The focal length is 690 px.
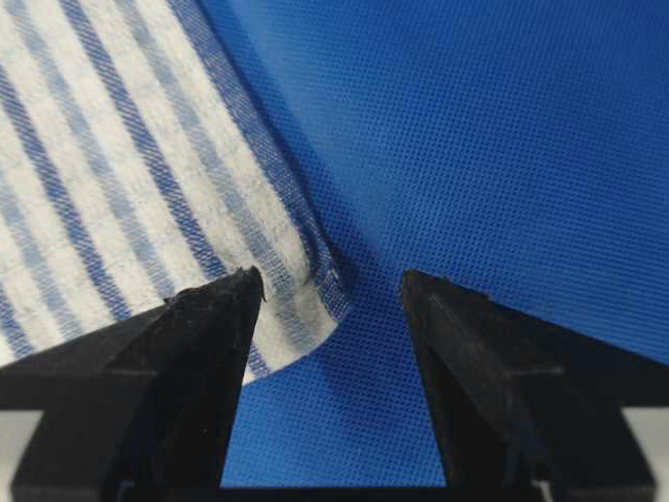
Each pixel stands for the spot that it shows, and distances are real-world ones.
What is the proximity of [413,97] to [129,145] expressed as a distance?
8.2cm

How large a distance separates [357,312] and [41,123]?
4.15 inches

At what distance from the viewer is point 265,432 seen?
189mm

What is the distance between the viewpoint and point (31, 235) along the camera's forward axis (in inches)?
7.61

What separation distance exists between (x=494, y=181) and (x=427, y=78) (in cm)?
3.4

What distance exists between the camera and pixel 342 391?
0.621 feet

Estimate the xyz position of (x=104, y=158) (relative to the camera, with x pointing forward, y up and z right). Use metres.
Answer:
(0.195, 0.026, -0.065)

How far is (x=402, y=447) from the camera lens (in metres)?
0.19

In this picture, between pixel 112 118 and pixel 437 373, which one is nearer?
pixel 437 373

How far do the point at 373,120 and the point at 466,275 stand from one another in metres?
0.05

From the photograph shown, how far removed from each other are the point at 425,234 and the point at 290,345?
49mm

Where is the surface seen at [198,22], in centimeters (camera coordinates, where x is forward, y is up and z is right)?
(19.8, 6.6, -3.9)

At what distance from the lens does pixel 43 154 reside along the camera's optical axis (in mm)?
196

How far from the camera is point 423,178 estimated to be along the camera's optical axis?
192mm

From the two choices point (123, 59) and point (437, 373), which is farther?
point (123, 59)

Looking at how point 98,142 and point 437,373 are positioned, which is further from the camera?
point 98,142

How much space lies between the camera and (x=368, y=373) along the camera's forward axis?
0.19 m

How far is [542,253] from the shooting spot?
0.622 ft

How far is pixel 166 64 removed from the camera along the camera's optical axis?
19.7 cm

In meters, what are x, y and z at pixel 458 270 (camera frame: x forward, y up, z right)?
(0.190, -0.005, 0.034)

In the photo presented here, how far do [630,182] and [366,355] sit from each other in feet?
0.28
